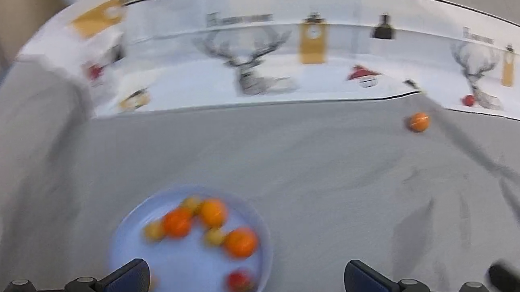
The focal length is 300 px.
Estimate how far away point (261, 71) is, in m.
0.590
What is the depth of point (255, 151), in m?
0.469
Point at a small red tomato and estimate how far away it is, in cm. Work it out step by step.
Position in the image: (238, 281)
Edge pixels: (226, 286), (252, 277)
Apparent size = sqrt((252 - 226)^2 + (286 - 277)^2) = 28 px
True size: about 3.1 cm
Distance from the camera = focal length * true size / apparent size = 300 * 3.1 / 28 = 33.2 cm
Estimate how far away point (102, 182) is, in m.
0.428
